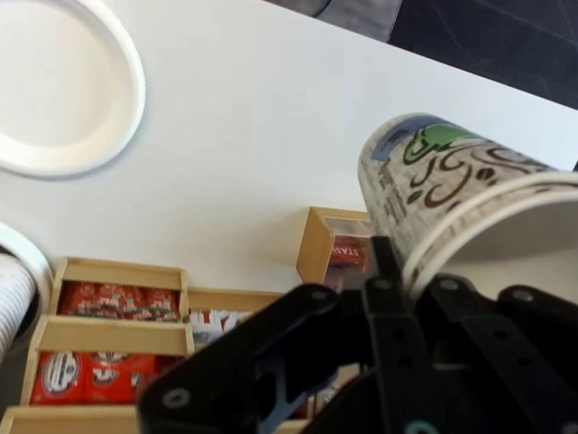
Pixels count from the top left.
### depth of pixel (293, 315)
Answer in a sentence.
The camera is separated from pixel (293, 315) by 11.1 centimeters.

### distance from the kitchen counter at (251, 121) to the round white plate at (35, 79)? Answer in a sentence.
The actual distance between the kitchen counter at (251, 121) and the round white plate at (35, 79) is close to 25.3 centimeters.

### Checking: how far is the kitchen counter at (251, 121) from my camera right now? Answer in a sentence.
The kitchen counter at (251, 121) appears at a camera distance of 59.9 centimeters.

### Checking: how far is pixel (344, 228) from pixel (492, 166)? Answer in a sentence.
The vector from pixel (344, 228) to pixel (492, 166) has a length of 49.7 centimeters.

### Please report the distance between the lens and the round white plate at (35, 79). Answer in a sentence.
The estimated depth of the round white plate at (35, 79) from the camera is 51.8 centimeters.

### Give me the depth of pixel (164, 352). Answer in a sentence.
The distance between the lens and pixel (164, 352) is 51.3 centimeters.

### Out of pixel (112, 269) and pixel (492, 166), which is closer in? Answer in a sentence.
Between pixel (492, 166) and pixel (112, 269), the nearer to the camera turns out to be pixel (492, 166).

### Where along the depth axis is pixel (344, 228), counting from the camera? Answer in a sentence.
Pixel (344, 228) lies at roughly 63.8 centimeters from the camera.

